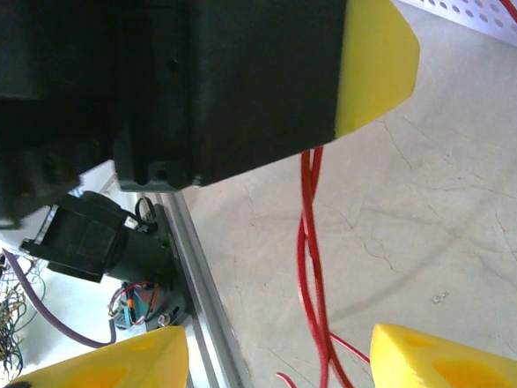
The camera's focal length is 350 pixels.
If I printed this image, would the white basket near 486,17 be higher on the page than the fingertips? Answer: Yes.
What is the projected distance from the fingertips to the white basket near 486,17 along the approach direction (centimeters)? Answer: 23.1 centimeters forward.
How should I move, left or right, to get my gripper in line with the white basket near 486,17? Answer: Right, judging by the image.
